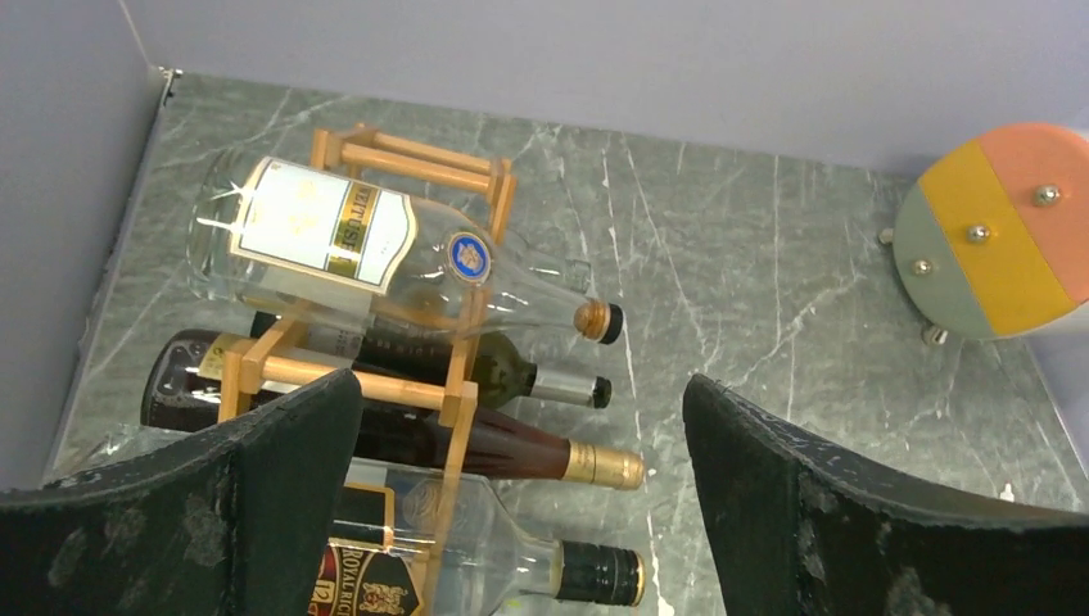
Input: length the wine bottle near <319, 247> please
In centimetres, please.
Output: roughly 24.9 centimeters
Input: Camera-wise, the wine rack near <353, 150> or the wine bottle near <319, 247>, which is closer?
Output: the wine bottle
Input: narrower than 14 centimeters, the wine bottle near <319, 247>? Write 1 for yes and 0 for no.
Output: 1
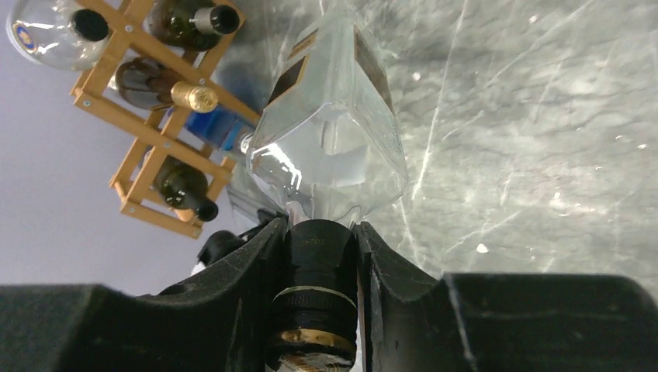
Input: Camera-wise, the dark green bottle near <181, 181> or the rack near <124, 18>, which is closer?
Output: the rack
Input: narrower than 3.4 centimeters, the dark green bottle near <181, 181>? Write 1 for yes and 0 for no.
Output: 0
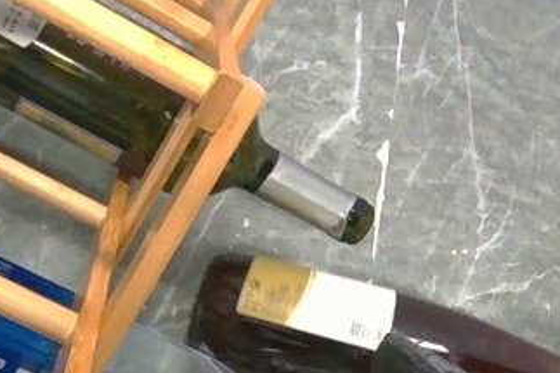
Input: narrower than 6 centimeters, the pale label near <335, 307>? Write 1 for yes and 0 for no.
Output: 1
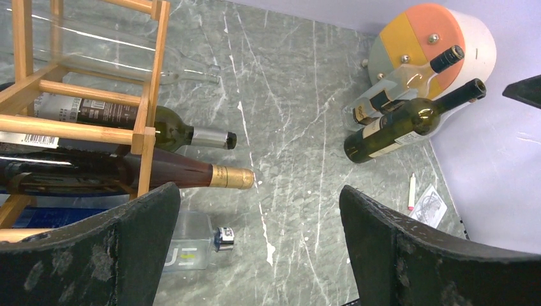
Input: narrower than 1 centimeter, the gold cap near <229, 176>? Write 1 for yes and 0 for no.
Output: 0
